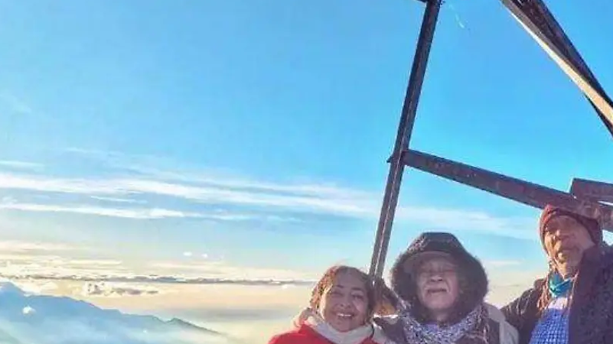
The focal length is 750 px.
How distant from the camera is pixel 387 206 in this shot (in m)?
6.80

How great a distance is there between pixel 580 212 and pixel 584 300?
1.00m

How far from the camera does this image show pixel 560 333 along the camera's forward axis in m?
4.32

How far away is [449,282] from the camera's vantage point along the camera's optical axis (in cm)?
443

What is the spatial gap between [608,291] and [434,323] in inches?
41.1

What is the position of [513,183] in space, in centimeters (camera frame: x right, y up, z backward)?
(191, -11, -674)

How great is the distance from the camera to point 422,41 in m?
6.62

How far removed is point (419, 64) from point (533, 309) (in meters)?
2.72

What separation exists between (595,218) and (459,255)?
1.35 meters

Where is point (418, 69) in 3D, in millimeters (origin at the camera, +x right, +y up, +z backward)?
(1010, 894, -6659)

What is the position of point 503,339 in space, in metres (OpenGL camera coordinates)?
(1.19, -1.01, -4.37)

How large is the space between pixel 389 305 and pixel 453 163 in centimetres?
272

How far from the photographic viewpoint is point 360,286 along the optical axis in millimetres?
4247

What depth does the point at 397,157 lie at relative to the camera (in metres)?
6.91

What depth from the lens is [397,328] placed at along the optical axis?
4.49m

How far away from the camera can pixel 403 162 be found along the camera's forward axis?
690 cm

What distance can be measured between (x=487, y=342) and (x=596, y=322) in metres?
0.64

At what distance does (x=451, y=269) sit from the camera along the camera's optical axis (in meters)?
4.46
